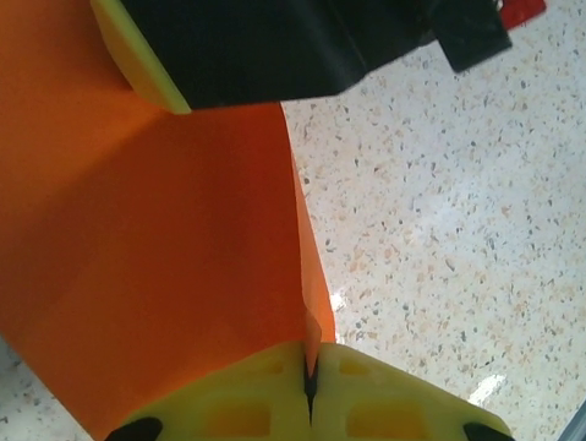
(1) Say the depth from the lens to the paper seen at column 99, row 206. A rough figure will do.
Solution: About 0.13 meters from the camera.
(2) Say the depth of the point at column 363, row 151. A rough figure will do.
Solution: About 0.17 meters from the camera.
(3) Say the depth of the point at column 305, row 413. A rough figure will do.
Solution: About 0.07 meters from the camera.
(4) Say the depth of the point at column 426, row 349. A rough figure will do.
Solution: About 0.19 meters from the camera.
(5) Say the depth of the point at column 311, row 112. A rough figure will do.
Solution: About 0.16 meters from the camera.
